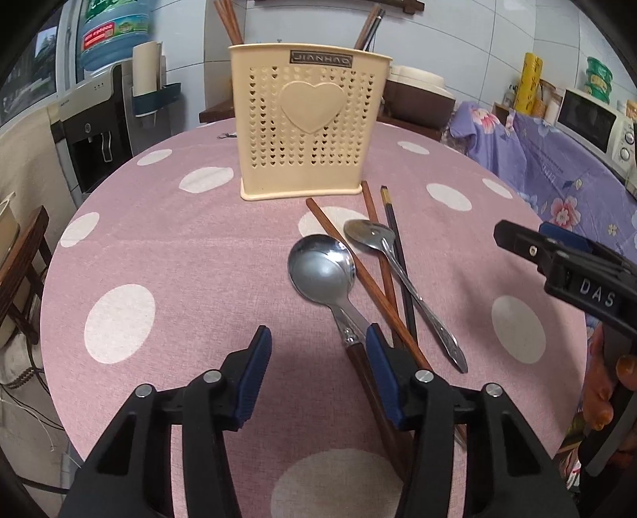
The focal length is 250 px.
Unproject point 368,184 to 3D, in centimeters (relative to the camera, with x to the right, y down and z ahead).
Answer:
(5.8, -9.7, 27.2)

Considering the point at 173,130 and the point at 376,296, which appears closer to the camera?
the point at 376,296

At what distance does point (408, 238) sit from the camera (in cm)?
21.5

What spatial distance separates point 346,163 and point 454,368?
0.208 metres

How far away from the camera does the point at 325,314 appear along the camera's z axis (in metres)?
0.153

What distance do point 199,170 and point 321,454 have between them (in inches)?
13.26

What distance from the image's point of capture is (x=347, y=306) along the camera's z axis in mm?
155

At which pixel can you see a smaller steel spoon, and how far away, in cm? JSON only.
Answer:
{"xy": [368, 232], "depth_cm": 19.7}

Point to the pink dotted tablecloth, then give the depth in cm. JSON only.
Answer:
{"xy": [179, 246], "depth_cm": 18.4}

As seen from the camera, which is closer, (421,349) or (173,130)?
(421,349)

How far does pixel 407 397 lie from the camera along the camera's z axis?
0.226ft

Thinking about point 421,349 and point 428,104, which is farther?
point 428,104

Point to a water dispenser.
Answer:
(100, 119)

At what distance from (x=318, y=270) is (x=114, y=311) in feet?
0.517

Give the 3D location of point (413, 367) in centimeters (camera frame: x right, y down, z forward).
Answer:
(3.5, 3.8, 8.2)

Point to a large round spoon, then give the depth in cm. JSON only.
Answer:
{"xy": [323, 272], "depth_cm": 15.5}

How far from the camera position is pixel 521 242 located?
0.109 metres

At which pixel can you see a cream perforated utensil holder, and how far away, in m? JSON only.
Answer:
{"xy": [309, 123], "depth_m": 0.189}

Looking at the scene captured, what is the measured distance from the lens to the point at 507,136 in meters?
0.576

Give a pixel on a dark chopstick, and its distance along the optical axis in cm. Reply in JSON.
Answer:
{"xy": [401, 260], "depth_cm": 18.9}

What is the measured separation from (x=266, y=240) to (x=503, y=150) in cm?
86.1

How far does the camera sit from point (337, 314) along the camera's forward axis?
0.148 m

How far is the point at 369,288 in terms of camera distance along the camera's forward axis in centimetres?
16.4
